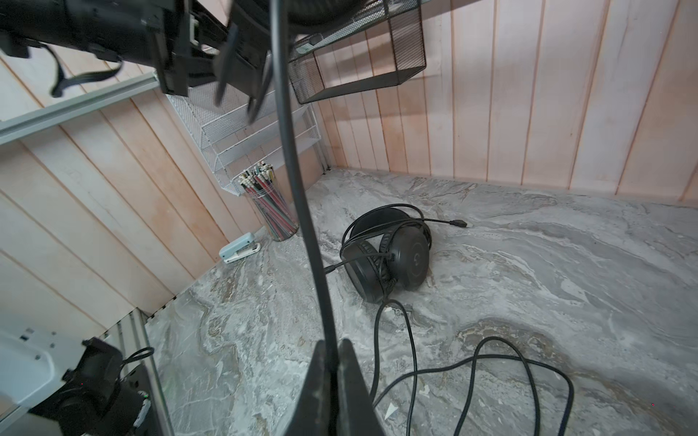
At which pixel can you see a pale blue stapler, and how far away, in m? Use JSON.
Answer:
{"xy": [240, 247], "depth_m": 0.646}

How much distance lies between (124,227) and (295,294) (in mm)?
472

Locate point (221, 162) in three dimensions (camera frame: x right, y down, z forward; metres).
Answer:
(-0.265, -0.113, 0.589)

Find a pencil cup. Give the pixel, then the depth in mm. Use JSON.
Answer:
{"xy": [272, 211], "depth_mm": 622}

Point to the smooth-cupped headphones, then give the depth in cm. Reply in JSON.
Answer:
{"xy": [389, 256], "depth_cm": 36.6}

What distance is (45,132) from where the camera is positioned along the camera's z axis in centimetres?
49.5

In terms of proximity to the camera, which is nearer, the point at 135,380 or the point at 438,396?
the point at 438,396

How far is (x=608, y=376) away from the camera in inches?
10.29

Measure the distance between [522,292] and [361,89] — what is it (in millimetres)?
455

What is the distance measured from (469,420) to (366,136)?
27.00 inches

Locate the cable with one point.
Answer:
[291, 151]

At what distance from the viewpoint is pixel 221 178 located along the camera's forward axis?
0.714 metres

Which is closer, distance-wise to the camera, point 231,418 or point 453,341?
point 453,341

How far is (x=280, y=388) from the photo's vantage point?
1.197 feet

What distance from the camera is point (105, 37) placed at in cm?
21.5

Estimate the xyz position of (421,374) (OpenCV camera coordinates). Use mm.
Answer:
(117, 198, 319)

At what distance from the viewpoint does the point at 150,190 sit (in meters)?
0.632

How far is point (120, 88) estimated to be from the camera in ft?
1.747

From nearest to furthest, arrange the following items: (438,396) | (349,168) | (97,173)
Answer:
(438,396)
(97,173)
(349,168)

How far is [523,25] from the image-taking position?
422 mm

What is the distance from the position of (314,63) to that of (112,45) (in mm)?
578
